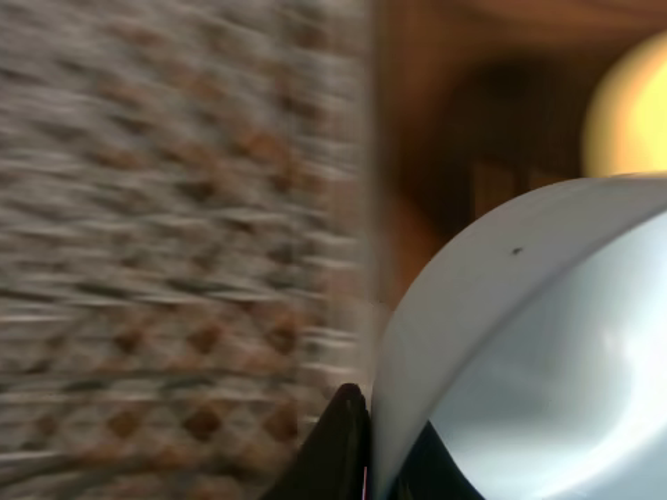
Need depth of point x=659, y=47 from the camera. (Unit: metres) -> ~0.279m.
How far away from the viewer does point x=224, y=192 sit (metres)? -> ~0.320m.
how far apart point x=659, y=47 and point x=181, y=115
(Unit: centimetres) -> ~33.3cm.
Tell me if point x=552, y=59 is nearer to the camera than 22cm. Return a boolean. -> False
